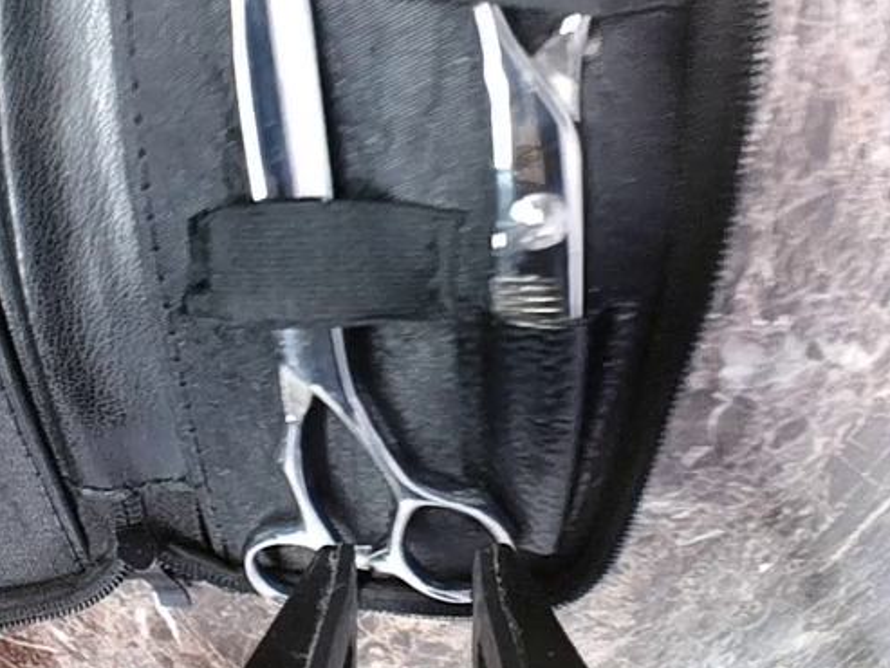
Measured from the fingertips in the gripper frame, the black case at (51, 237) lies 6.1 cm left, 5.1 cm up and 2.1 cm forward.
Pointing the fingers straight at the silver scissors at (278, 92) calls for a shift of 2.0 cm left and 7.2 cm up.
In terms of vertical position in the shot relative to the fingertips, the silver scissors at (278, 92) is further up.
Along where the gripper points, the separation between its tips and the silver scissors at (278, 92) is 2.5 cm.
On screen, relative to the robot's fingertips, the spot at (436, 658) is lower.
